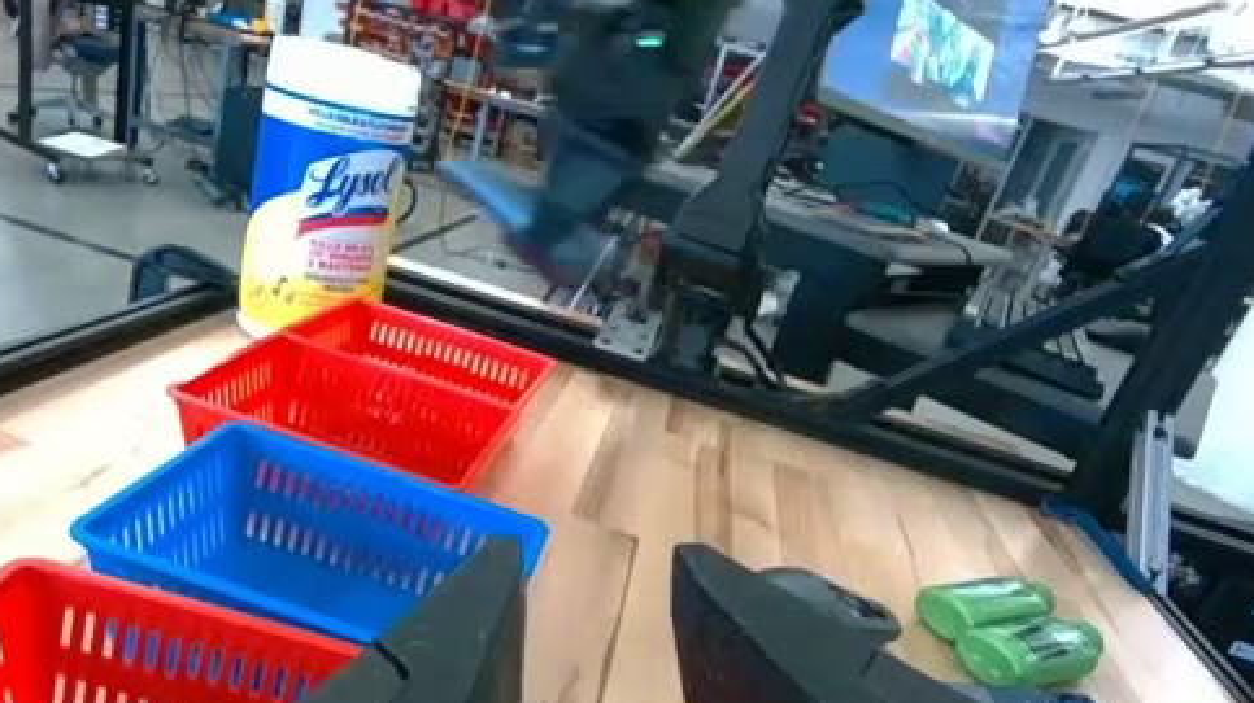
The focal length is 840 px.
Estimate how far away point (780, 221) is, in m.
1.041
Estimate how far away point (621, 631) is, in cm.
40.0
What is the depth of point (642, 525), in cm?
50.5
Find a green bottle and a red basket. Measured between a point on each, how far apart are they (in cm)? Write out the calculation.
Green bottle: at (959, 605), depth: about 48.6 cm
Red basket: at (364, 328), depth: about 57.9 cm
Gap in the image plane: about 40.2 cm
Depth gap = 57.9 - 48.6 = 9.3 cm
Total distance = sqrt(gap in the image plane^2 + depth gap^2) = sqrt(40.2^2 + 9.3^2) = 41.3 cm
